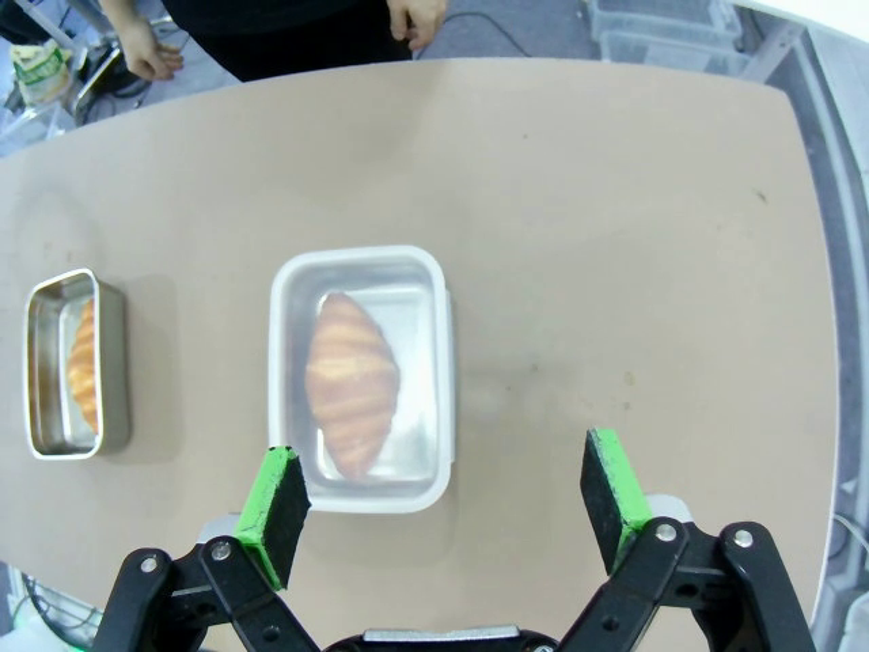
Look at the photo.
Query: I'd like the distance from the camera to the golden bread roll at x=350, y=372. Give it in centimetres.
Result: about 35.7 centimetres
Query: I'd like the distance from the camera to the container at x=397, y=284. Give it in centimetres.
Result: about 40.2 centimetres
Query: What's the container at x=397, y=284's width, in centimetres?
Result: about 13.5 centimetres
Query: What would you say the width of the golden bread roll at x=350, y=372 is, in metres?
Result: about 0.071 metres
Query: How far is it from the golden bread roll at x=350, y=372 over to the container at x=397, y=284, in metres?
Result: about 0.087 metres
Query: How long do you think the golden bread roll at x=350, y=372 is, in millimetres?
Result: about 139 millimetres
